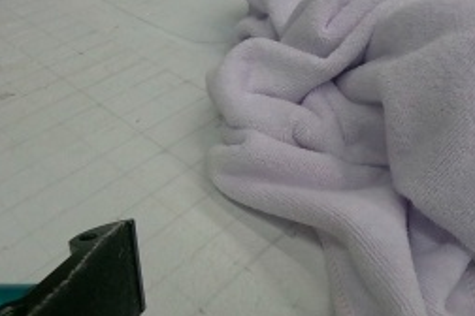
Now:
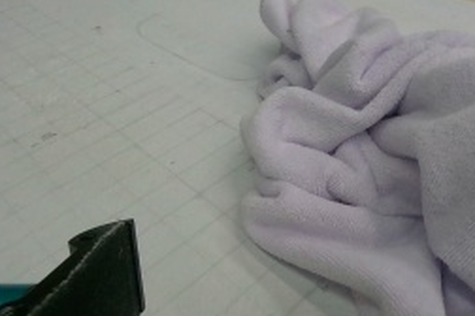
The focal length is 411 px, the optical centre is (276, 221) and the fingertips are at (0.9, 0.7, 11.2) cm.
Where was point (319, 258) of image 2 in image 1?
[285, 200]
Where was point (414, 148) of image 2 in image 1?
[378, 88]
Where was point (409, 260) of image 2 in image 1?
[375, 198]
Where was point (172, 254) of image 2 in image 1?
[137, 206]
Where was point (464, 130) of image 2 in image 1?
[426, 64]
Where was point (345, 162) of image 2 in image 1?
[311, 110]
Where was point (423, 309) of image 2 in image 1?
[387, 240]
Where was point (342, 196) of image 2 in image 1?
[308, 143]
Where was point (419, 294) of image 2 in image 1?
[383, 227]
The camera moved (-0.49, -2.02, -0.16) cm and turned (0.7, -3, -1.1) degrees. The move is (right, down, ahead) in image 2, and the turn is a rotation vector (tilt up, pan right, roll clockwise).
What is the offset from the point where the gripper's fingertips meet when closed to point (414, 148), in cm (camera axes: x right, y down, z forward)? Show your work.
In image 1: (378, 88)
Lens distortion: small
Without the rotation = (378, 88) rotated by (-0.7, 3, 1.1) degrees = (403, 94)
Disparity in y = 94 - 148 = -54 px
Pixels from centre = 94 - 221 = -127 px
Depth = (focal length * move down - pixels from centre * move ahead) / disparity = (411 * (-2.02) - (-127) * (-0.16)) / (-54) = (-830.22 - 20.32) / (-54) = -850.54 / (-54) = 15.8 cm
Right of the camera = (x - centre x) * depth / focal length = (414 - 276) * 15.8 / 411 = 5.3 cm
Down from the camera = (y - centre y) * depth / focal length = (148 - 221) * 15.8 / 411 = -2.8 cm
From the fingertips = (right, down, depth) - fingertips = (5.3, -2.8, 15.8) - (0.9, 0.7, 11.2) = (4.4, -3.5, 4.6) cm
If I closed now, would that point be between the fingertips? no
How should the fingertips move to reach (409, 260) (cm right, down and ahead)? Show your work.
In image 1: (375, 198)
Lens distortion: small
Without the rotation = (375, 198) rotated by (-0.7, 3, 1.1) degrees = (398, 205)
Disparity in y = 205 - 260 = -55 px
Pixels from centre = 205 - 221 = -16 px
Depth = (focal length * move down - pixels from centre * move ahead) / disparity = (411 * (-2.02) - (-16) * (-0.16)) / (-55) = (-830.22 - 2.56) / (-55) = -832.78 / (-55) = 15.1 cm
Right of the camera = (x - centre x) * depth / focal length = (409 - 276) * 15.1 / 411 = 4.9 cm
Down from the camera = (y - centre y) * depth / focal length = (260 - 221) * 15.1 / 411 = 1.4 cm
From the fingertips = (right, down, depth) - fingertips = (4.9, 1.4, 15.1) - (0.9, 0.7, 11.2) = (4.0, 0.7, 3.9) cm
If I closed now, would that point be between the fingertips? no
